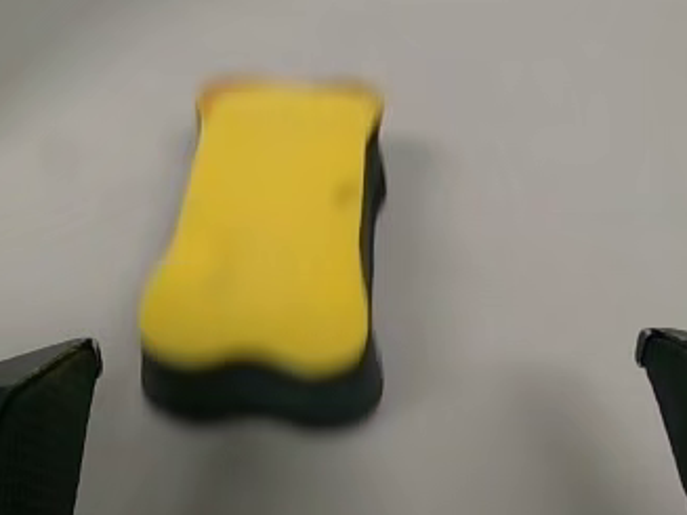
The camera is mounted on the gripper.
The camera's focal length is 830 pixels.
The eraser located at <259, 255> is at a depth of 13cm.
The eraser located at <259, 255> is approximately 3cm in width.
